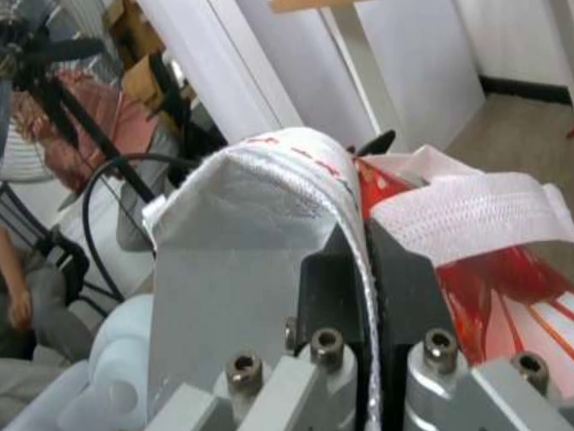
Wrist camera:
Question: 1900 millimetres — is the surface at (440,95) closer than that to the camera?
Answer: yes

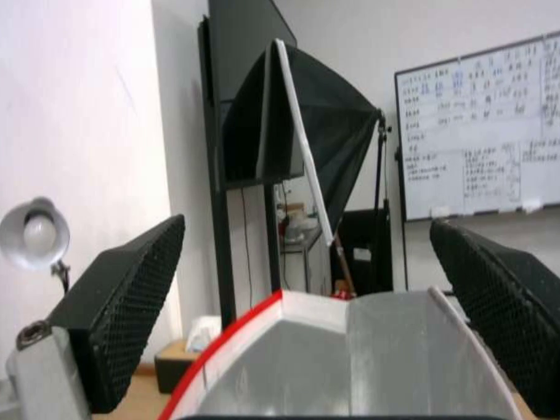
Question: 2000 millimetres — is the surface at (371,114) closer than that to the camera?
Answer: yes

